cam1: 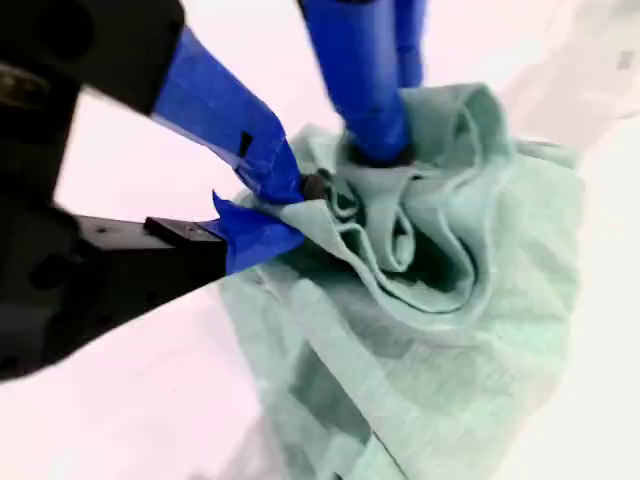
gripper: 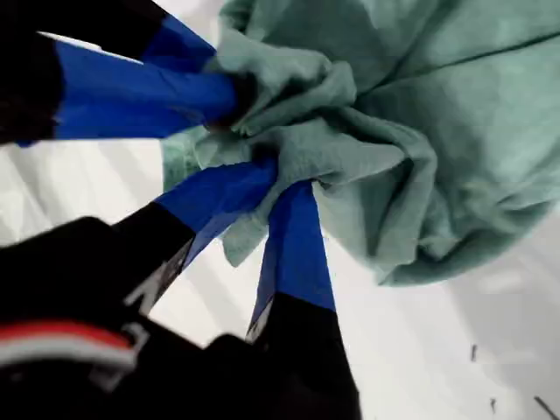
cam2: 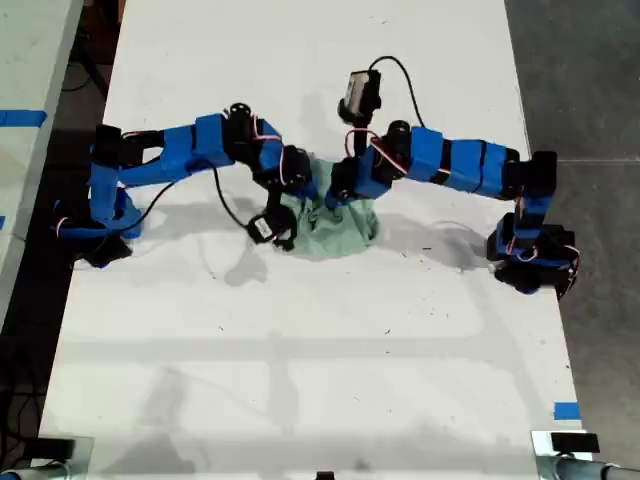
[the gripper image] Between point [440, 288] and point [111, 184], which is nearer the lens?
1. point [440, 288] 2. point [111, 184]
1. point [440, 288]
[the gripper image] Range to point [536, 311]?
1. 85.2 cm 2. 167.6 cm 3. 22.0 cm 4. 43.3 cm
3. 22.0 cm
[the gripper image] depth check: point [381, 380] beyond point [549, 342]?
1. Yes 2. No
1. Yes
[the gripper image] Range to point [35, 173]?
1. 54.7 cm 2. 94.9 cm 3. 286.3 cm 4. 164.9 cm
1. 54.7 cm
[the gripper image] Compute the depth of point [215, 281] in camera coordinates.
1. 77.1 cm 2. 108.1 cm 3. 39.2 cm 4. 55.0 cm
3. 39.2 cm
